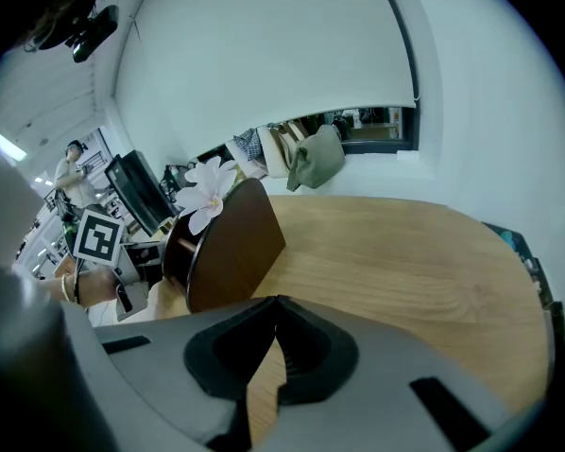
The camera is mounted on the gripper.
The camera's distance to pixel [391, 222] comes out to 20 cm.
From the viewpoint of this photo, pixel [396, 206] is 22 cm away.
Relative to pixel [385, 303], pixel [377, 205] is further back by 11 cm.
The vector from pixel [308, 268] to pixel [245, 199] has a length of 12 cm.
Measured from the camera, the farther of pixel [308, 268] and pixel [245, 199] is pixel [308, 268].
The camera sees pixel [333, 224] at a depth of 24 cm.
Pixel [396, 206] and pixel [385, 303] are 18 cm apart.
